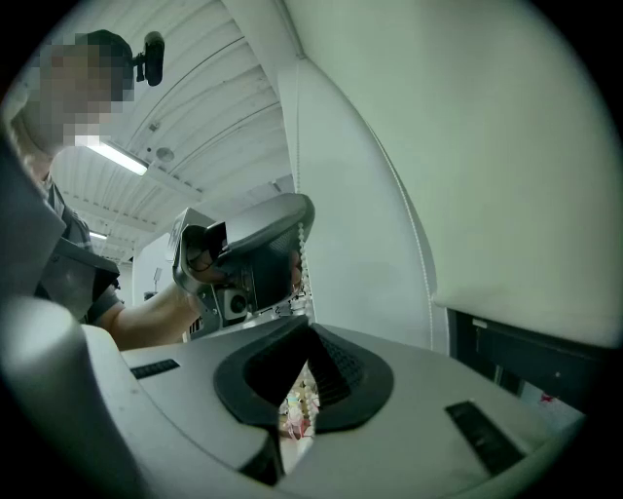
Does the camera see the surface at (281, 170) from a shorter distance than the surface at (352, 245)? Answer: No
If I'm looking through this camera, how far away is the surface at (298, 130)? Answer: 36.1 cm
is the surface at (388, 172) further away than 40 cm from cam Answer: No
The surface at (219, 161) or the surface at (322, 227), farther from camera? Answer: The surface at (219, 161)
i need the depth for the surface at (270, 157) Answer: 172.1 cm
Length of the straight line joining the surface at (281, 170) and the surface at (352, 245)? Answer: 187.0 cm
